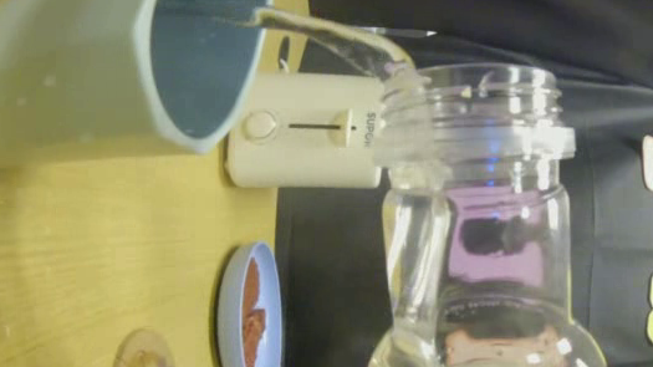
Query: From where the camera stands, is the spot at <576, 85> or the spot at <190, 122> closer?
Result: spot at <190, 122>
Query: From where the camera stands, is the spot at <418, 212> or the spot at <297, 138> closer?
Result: spot at <418, 212>
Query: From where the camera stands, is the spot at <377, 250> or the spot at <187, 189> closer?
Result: spot at <187, 189>
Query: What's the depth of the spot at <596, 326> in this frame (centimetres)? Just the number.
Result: 82.8
